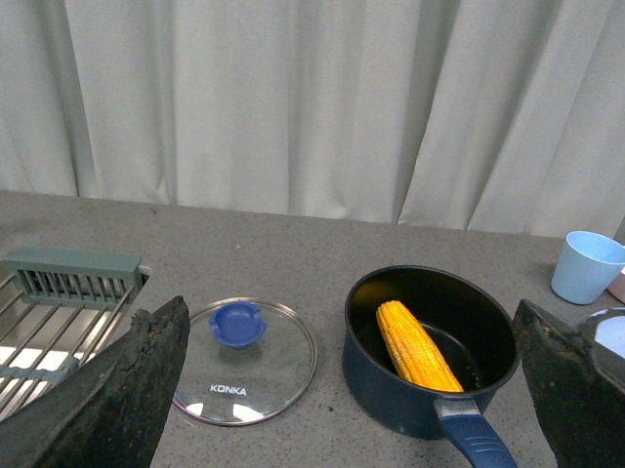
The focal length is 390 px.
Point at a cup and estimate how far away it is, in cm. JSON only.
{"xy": [591, 260], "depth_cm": 51.0}
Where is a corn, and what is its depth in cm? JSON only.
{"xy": [420, 363], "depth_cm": 37.1}
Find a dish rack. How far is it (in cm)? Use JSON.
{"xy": [65, 297], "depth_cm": 60.0}
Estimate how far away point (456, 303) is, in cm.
45.0
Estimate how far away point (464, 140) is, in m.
0.612
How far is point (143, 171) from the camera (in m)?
0.683
